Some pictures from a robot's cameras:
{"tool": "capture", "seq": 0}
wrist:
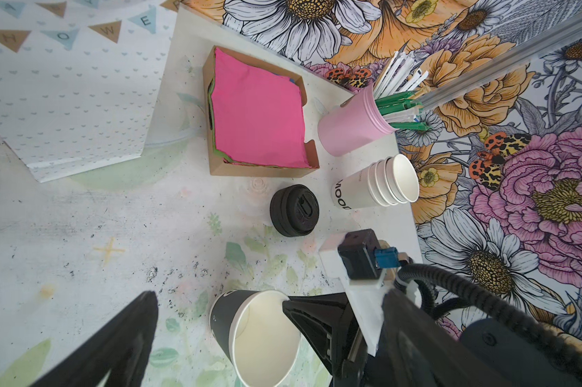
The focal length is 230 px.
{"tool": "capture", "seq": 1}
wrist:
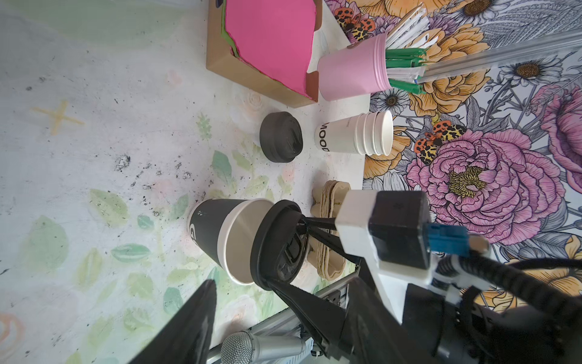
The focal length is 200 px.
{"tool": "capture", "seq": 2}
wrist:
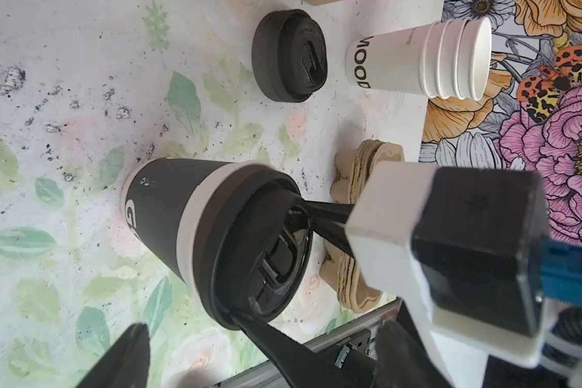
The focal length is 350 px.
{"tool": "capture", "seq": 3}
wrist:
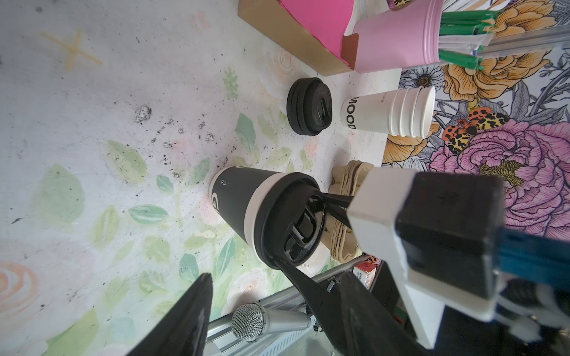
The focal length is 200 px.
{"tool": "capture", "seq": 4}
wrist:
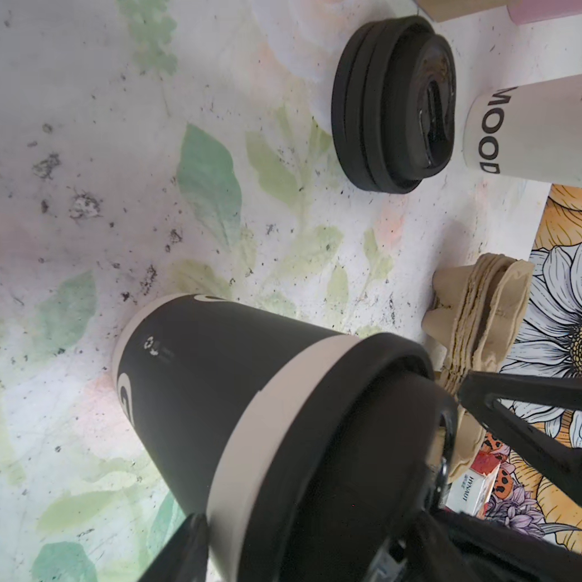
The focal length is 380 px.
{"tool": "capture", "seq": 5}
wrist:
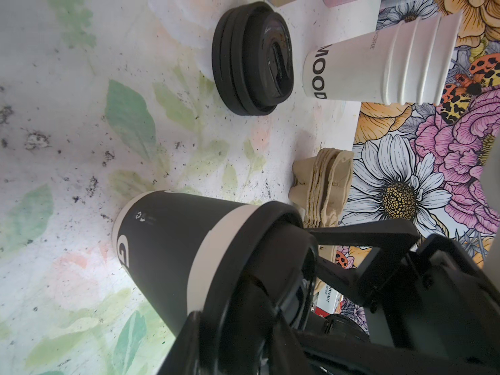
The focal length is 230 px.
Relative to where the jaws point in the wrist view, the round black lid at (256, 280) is 0.021 m up.
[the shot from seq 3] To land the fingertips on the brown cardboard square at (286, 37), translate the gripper 0.010 m to the right, 0.119 m up and 0.258 m forward.
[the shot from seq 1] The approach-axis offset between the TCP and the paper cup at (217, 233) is 0.101 m.
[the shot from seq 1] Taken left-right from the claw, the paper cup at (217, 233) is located 0.070 m to the left.
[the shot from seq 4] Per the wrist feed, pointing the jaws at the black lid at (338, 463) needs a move up.
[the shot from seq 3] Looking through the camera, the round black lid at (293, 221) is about 0.164 m away.
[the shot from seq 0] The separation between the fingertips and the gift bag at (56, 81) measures 0.191 m.
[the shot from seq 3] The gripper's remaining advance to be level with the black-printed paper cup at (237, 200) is 0.101 m.
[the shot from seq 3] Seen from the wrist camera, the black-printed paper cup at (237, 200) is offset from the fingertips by 0.041 m to the left.
